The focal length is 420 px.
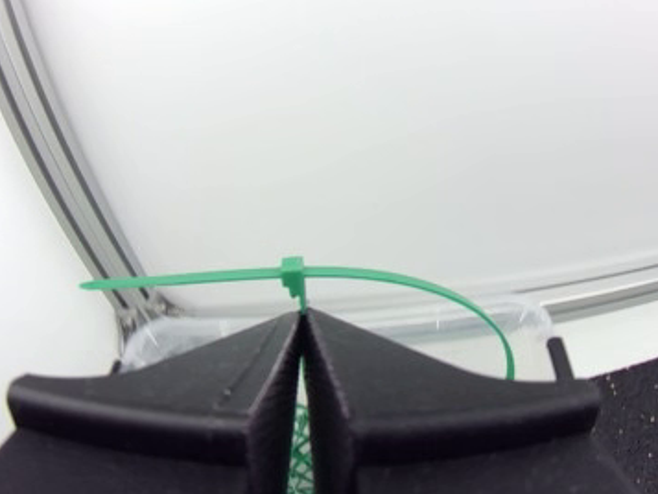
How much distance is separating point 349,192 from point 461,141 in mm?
112

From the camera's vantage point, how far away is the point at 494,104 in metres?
0.312

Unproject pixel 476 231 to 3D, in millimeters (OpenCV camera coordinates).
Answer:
(148, -14, 401)

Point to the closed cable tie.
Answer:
(290, 273)

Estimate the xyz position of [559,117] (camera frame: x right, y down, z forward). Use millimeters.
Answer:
(204, -108, 314)

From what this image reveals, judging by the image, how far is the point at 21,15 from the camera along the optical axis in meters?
0.243

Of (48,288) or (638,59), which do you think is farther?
(48,288)

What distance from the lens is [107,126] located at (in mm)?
340

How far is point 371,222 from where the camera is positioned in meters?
0.400

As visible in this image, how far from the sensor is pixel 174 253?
1.450 feet

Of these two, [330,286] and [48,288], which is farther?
[330,286]

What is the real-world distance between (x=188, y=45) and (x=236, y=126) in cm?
8.1

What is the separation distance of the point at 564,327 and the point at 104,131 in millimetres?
518

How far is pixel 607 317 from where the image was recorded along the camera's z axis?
0.397 meters

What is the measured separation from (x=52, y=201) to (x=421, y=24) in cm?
36.2

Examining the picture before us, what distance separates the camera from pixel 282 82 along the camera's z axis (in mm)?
310

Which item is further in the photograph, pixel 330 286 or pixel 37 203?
pixel 330 286

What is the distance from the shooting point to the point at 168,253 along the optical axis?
1.451 ft
